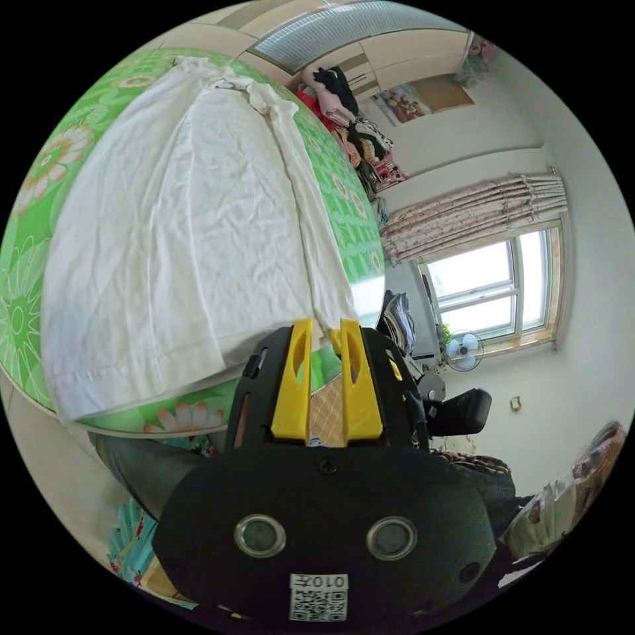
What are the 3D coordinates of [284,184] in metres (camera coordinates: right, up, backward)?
(-0.053, 0.216, -0.237)

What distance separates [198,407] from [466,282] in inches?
124.07

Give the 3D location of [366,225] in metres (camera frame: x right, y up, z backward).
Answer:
(0.163, 0.334, -0.567)

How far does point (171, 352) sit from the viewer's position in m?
0.103

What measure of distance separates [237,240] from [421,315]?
8.824 feet

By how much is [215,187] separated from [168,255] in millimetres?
102

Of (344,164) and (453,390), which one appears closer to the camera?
(344,164)

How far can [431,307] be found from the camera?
2.325 m

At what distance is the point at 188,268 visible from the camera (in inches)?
4.75

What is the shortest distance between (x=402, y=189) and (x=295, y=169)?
6.544 feet

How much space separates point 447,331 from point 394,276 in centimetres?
126.6

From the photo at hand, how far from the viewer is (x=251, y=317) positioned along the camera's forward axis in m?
0.167

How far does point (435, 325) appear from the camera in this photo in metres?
2.412

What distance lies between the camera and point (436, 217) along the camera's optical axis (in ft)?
4.773

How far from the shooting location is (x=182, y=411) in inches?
3.98

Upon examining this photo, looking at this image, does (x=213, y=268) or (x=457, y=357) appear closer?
(x=213, y=268)

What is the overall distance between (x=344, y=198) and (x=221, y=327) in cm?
50.0

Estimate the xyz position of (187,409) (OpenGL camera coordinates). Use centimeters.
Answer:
(-9.4, -6.2, -10.4)

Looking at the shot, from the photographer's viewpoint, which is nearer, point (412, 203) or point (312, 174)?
point (312, 174)

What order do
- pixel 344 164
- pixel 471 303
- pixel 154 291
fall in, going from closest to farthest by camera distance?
pixel 154 291 < pixel 344 164 < pixel 471 303

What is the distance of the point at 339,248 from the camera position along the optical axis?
358 millimetres

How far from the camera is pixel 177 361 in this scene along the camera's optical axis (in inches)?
4.14

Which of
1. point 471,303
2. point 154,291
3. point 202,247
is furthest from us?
point 471,303
